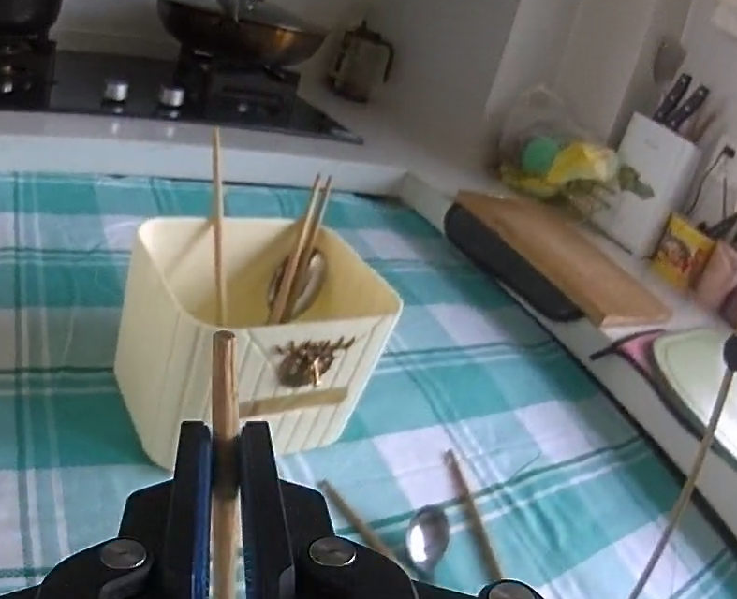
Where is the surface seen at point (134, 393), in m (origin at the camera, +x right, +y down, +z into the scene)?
(-0.157, 0.065, 0.366)

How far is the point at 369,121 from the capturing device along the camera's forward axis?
1.166 metres

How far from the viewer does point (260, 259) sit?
437mm

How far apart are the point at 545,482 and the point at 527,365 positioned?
0.604ft

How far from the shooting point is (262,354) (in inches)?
12.81

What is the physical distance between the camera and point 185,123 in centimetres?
77.8

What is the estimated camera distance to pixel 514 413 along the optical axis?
1.852 ft

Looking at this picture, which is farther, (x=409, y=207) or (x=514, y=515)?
(x=409, y=207)

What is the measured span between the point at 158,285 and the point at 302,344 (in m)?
0.091

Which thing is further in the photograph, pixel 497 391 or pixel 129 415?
pixel 497 391

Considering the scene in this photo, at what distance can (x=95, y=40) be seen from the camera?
40.63 inches

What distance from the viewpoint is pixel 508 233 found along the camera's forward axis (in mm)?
789

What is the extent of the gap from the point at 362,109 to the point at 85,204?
0.798 meters

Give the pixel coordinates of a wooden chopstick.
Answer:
(222, 516)

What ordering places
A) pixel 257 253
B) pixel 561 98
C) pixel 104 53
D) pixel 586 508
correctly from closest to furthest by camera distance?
pixel 257 253, pixel 586 508, pixel 104 53, pixel 561 98

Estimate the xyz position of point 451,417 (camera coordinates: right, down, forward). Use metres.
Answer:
(0.079, 0.107, 0.522)

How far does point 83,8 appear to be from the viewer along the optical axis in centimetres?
98.8

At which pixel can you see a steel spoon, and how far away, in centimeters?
(431, 532), 37.5 centimeters

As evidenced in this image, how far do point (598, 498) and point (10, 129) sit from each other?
762 mm
